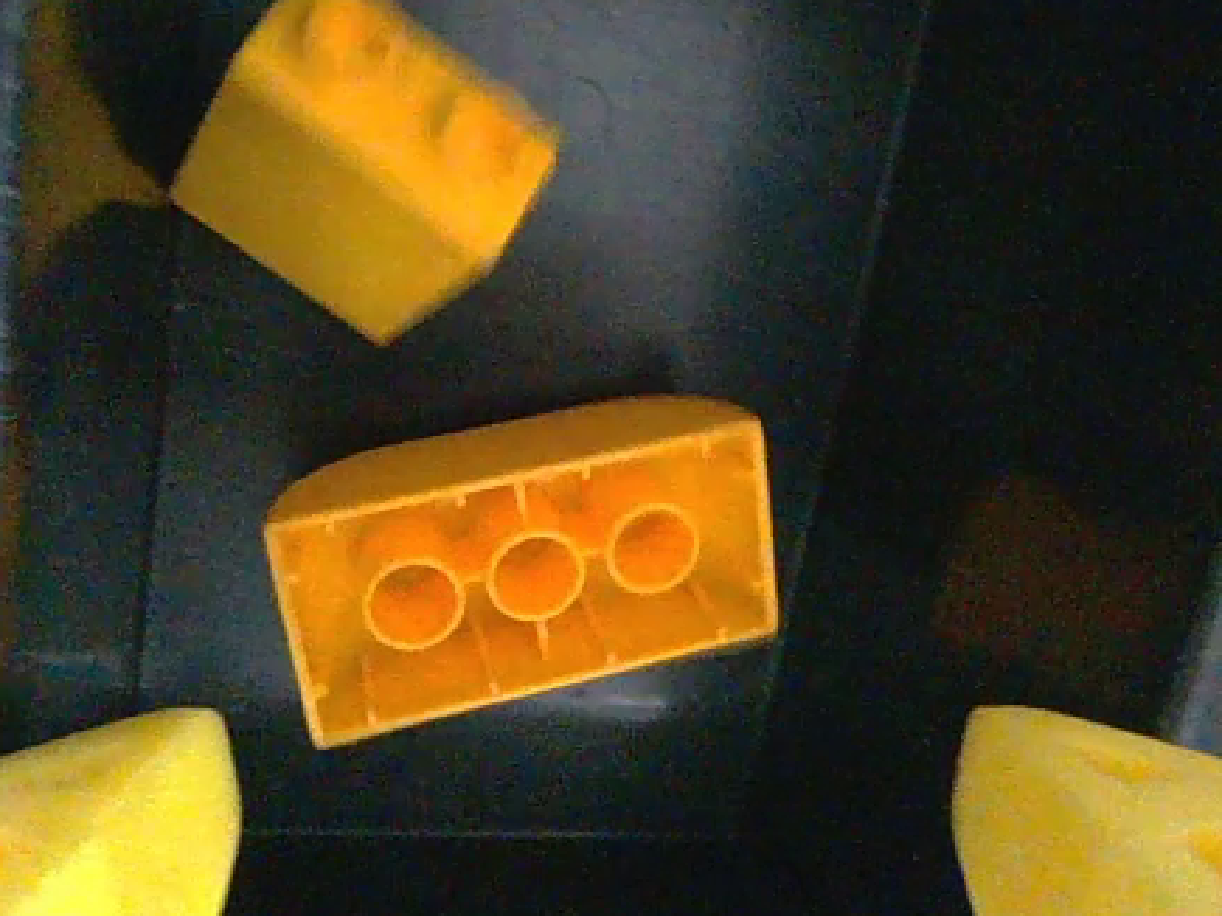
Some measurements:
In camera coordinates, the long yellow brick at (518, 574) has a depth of 0.145m.
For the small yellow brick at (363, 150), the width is 0.036m.
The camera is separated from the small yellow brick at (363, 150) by 0.120m.
